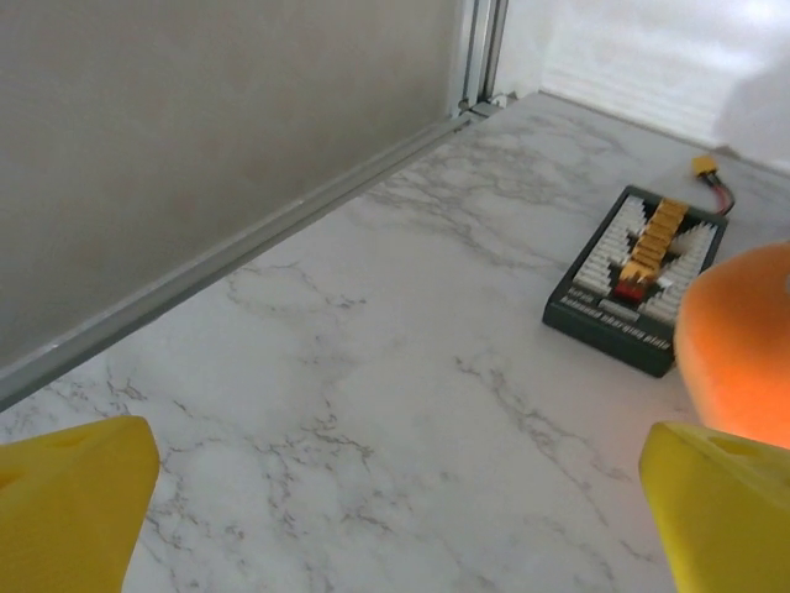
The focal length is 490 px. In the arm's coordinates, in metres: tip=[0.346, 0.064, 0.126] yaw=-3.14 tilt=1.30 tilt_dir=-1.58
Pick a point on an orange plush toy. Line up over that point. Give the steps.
Orange plush toy: at (733, 320)
Spot straight below the gripper: below the image
Offset right in the image ≈ 0.129 m
Offset up in the image ≈ 0.078 m
Image right, in the arm's axes = (cos(yaw), sin(yaw)) = (cos(-3.14), sin(-3.14)) = (-1.000, -0.002)
Image up, in the arm's axes = (-sin(yaw), cos(yaw)) = (0.002, -1.000)
Move = offset right · image right + offset up · image up = 0.129 · (-1.000, -0.002) + 0.078 · (0.002, -1.000) = (-0.129, -0.078) m
Goal = tip + move = (0.346, 0.064) + (-0.129, -0.078) = (0.217, -0.014) m
Distance to move = √((-0.129)² + (-0.078)²) = 0.151 m
Lined up before moving (within 0.02 m)? 0.151 ≥ 0.02, so no
